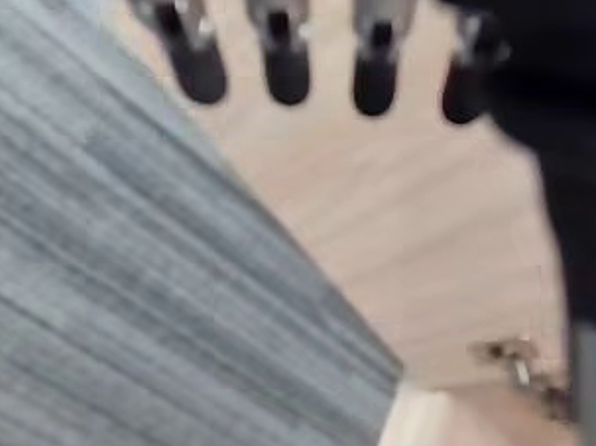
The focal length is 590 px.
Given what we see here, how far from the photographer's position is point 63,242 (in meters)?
0.461

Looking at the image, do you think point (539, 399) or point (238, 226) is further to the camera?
point (238, 226)

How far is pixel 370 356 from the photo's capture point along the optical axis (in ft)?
1.850

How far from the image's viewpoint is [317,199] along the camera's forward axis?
0.447 meters

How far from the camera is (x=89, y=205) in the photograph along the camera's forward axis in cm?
47.9

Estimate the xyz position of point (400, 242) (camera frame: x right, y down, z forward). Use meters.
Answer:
(0.074, 0.013, 0.422)

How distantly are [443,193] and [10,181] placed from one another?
0.308 m

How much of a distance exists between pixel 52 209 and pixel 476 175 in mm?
309

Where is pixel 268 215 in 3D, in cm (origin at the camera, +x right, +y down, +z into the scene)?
(-2.5, -0.9, 55.4)

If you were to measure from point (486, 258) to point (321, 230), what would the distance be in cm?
13.9

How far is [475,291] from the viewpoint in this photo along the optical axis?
0.409 m

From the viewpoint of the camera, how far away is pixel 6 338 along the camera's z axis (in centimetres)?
42.4

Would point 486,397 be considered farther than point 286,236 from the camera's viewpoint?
No

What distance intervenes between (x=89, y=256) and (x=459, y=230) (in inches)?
10.78

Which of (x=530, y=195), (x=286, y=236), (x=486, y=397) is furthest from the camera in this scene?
(x=286, y=236)

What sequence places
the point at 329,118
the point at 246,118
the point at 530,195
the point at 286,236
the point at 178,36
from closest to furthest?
the point at 178,36 → the point at 530,195 → the point at 329,118 → the point at 246,118 → the point at 286,236

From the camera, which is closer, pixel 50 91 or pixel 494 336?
pixel 494 336

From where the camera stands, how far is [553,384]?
0.425m

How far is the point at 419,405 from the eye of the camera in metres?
0.531

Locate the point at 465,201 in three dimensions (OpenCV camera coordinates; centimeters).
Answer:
(10.5, -1.5, 36.2)

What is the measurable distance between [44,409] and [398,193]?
28.0 cm

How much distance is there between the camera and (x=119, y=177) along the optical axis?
1.627 ft

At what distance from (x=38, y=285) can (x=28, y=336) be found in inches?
1.43
